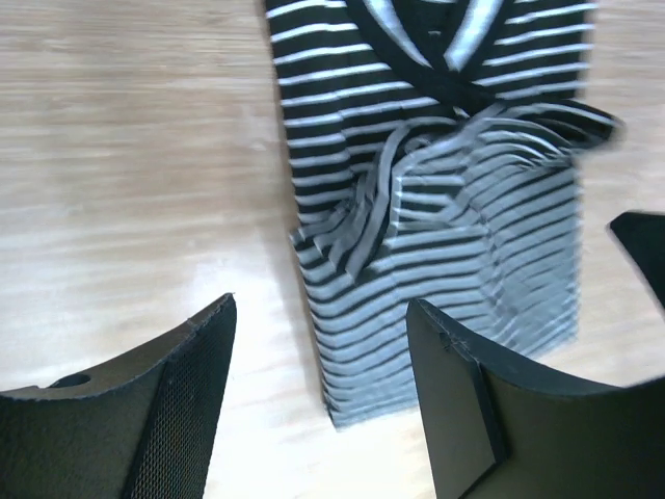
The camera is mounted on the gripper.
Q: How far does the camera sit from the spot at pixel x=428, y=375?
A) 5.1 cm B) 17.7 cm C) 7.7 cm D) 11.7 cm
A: D
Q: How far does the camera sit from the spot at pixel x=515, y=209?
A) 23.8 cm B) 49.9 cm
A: A
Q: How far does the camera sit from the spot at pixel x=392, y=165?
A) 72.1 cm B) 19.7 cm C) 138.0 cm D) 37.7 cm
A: B
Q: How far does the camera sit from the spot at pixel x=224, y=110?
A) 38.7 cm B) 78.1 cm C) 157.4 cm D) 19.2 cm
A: D
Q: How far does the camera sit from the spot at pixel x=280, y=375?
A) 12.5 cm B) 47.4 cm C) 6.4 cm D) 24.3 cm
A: D
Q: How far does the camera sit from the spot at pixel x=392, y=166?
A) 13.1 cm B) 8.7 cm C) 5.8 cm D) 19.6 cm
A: D
